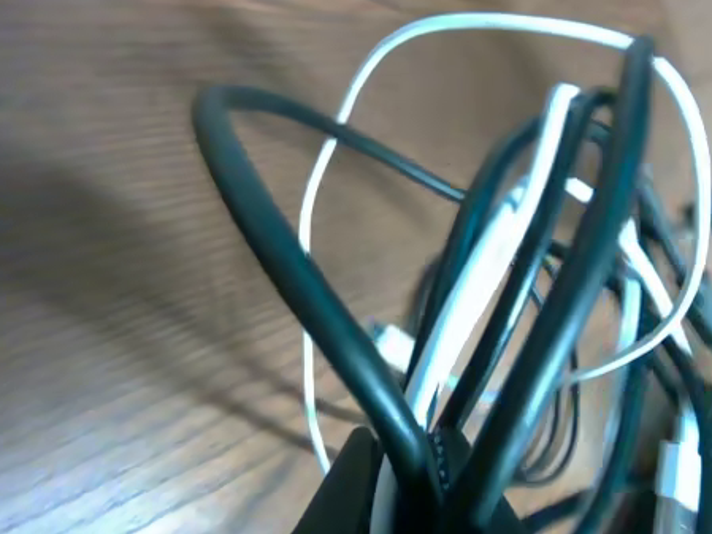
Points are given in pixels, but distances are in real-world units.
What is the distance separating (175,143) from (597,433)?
34.1cm

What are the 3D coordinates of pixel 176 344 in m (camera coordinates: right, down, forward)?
(-0.062, 0.027, 0.186)

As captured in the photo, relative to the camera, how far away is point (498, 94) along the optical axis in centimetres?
36.5

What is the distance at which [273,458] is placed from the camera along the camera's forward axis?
0.658 ft

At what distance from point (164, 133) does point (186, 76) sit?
0.028 meters

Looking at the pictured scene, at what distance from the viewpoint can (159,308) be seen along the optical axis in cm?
18.4

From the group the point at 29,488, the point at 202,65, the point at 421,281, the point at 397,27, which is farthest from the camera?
the point at 397,27

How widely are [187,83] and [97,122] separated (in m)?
0.040

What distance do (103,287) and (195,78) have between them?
0.091 m

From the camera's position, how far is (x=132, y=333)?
17.7cm

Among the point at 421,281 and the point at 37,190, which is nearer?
the point at 37,190

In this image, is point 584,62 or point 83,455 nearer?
point 83,455

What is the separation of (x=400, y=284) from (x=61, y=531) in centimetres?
16.7

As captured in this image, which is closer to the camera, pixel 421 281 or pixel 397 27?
pixel 421 281

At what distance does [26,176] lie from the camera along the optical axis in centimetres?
16.7

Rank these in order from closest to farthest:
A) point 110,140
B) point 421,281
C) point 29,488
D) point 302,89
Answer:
point 29,488, point 110,140, point 302,89, point 421,281

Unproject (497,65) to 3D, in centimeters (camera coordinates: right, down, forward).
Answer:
(10.4, -14.8, 37.1)

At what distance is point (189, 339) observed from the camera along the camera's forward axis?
189 millimetres

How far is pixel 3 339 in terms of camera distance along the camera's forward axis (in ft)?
0.509

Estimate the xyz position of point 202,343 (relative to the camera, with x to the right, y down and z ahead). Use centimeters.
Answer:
(-5.5, 2.8, 19.1)

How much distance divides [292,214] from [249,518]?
121 millimetres

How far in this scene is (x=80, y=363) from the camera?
0.166m

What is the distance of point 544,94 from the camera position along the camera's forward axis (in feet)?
1.359
